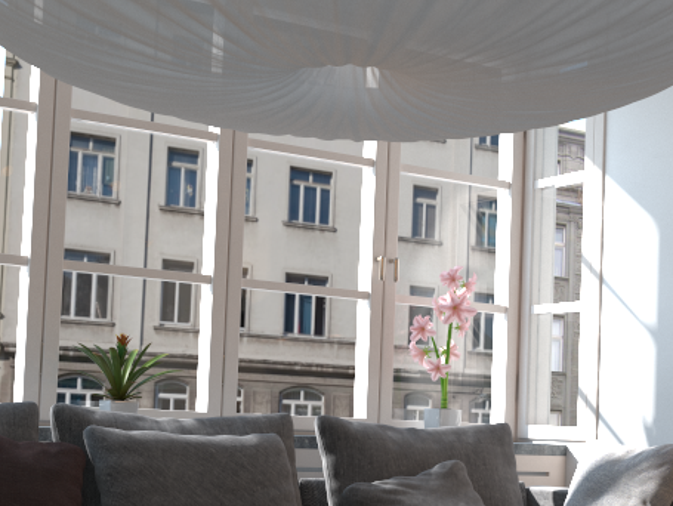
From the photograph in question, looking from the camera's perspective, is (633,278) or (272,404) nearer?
(633,278)

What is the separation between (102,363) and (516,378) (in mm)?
1950

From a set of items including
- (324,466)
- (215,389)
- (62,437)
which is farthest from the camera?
(215,389)

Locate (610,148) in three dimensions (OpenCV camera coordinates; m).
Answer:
(1.08, -0.41, 5.19)

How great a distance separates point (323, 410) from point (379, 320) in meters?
48.7

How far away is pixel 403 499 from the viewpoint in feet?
13.6

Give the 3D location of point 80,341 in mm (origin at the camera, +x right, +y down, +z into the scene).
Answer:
(-10567, 3650, 54011)

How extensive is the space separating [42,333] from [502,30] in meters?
2.81

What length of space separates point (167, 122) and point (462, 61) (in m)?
53.9

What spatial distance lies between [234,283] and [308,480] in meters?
0.88

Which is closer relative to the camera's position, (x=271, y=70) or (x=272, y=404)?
(x=271, y=70)

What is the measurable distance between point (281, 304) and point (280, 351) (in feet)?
6.48

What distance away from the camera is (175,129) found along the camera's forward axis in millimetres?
4815

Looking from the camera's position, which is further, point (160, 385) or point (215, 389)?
point (160, 385)

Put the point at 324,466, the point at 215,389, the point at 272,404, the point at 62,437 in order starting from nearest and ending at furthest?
1. the point at 62,437
2. the point at 324,466
3. the point at 215,389
4. the point at 272,404

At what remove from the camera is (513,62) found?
2178mm

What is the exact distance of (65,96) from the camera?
4598 mm

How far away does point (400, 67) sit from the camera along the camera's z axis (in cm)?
222

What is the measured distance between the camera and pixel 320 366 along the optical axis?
2120 inches

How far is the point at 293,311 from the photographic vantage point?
54260 millimetres

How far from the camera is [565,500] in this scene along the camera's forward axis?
14.4 feet

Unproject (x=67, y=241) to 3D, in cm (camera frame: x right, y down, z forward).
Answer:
(-1117, -43, 5459)

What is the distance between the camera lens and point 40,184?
14.8 ft
